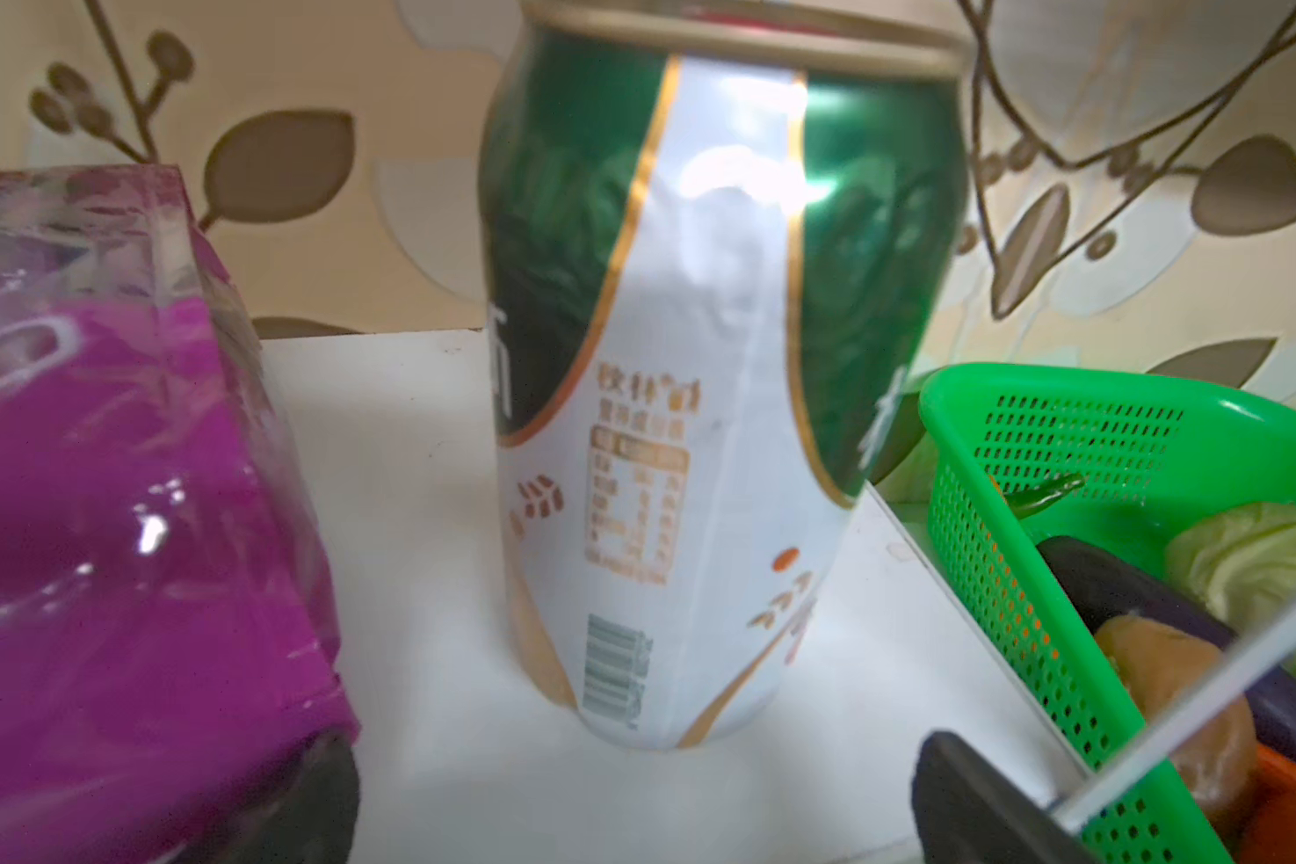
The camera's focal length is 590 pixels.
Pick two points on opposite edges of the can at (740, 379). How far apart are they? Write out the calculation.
True size ≈ 5.5 cm
Edge pixels: (490, 345), (897, 401)
Apparent size = √((897 - 490)² + (401 - 345)²) = 411 px
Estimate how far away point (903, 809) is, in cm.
11.5
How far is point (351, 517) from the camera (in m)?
0.160
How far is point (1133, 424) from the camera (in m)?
0.395
